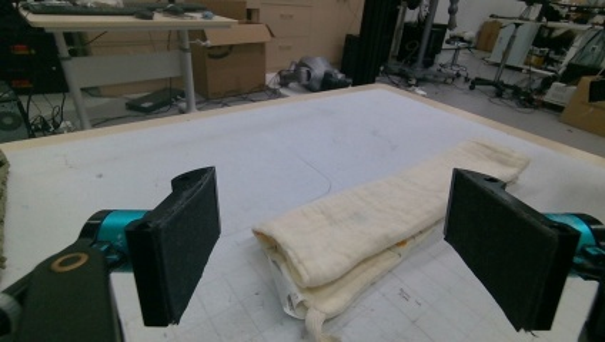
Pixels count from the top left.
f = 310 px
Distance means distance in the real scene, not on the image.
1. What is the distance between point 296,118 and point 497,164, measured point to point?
~10.4 inches.
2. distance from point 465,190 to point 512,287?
~1.2 inches.
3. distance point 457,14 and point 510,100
~51.5 inches.
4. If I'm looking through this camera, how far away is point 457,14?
~146.6 inches.
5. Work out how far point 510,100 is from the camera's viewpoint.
~125.6 inches.
